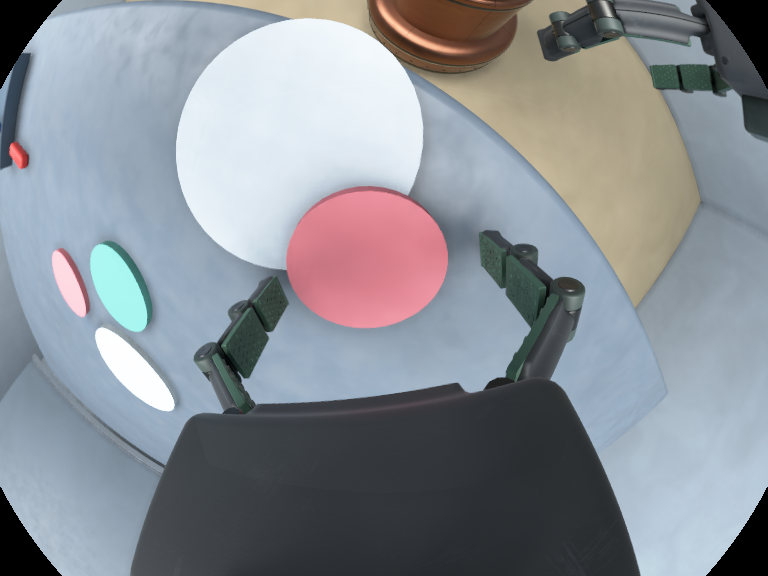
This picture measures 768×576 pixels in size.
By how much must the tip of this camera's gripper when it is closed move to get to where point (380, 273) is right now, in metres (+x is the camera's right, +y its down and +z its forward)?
(0.002, 0.003, 0.006)

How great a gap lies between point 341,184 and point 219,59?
13.4cm

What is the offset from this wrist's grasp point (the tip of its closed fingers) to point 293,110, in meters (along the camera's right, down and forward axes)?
(-0.051, -0.097, -0.042)

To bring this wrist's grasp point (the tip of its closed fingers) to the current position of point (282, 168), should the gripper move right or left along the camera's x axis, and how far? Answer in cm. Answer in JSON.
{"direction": "left", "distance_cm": 6.1}

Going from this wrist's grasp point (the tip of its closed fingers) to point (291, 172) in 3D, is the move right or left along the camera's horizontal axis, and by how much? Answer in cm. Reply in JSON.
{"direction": "left", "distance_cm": 5.5}

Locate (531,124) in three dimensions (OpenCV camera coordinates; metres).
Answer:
(0.605, -0.670, 0.800)

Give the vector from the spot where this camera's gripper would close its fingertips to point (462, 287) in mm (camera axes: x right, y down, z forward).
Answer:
(67, 12, 33)

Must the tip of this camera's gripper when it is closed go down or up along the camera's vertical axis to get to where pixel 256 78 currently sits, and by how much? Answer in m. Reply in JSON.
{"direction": "up", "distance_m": 0.121}

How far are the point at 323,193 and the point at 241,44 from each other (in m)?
0.128

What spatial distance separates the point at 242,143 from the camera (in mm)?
136

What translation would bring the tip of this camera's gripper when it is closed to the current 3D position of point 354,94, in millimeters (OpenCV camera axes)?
(-13, -102, -45)

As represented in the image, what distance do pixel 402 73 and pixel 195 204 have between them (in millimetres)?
170

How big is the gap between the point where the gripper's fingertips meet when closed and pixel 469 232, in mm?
73

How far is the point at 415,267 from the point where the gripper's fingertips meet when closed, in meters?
0.026

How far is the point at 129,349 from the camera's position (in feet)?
0.788

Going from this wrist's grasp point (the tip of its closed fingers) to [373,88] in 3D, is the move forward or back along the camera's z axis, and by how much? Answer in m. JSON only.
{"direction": "back", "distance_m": 0.047}

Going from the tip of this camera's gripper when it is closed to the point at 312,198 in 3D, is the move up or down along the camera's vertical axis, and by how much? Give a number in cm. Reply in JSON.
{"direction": "up", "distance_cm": 4.5}

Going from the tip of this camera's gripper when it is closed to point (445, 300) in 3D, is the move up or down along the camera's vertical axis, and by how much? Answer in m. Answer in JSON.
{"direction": "down", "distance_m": 0.023}

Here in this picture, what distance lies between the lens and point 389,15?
0.480 m

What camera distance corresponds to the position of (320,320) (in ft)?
0.717
